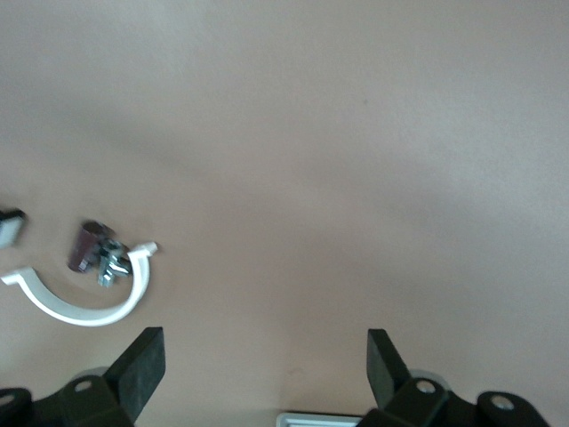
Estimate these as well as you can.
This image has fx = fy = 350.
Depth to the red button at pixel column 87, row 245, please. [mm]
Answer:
410 millimetres.
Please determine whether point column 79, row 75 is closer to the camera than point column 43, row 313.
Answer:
Yep.
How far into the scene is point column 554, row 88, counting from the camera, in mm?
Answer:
374 millimetres.
